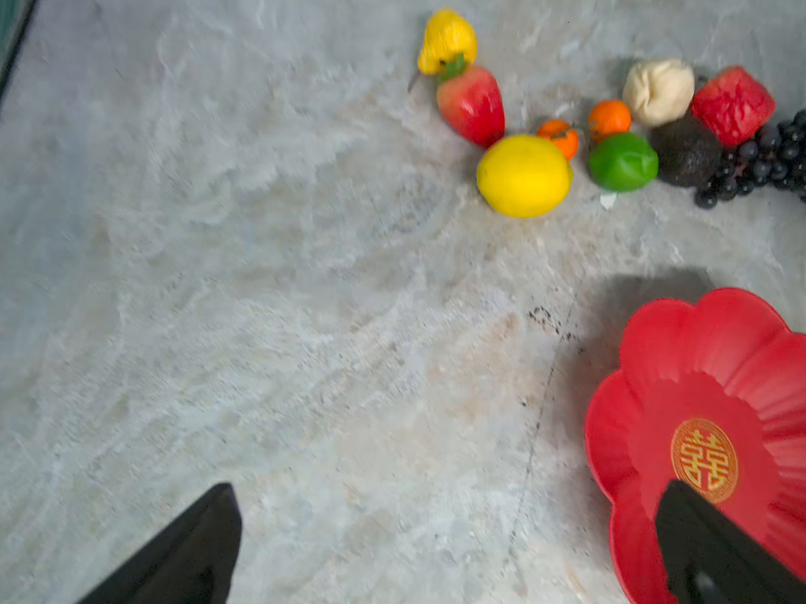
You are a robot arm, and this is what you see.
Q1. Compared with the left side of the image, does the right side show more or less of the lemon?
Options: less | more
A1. more

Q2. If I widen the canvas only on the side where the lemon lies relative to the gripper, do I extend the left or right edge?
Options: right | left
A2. right

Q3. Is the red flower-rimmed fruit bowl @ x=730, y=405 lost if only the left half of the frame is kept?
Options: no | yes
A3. yes

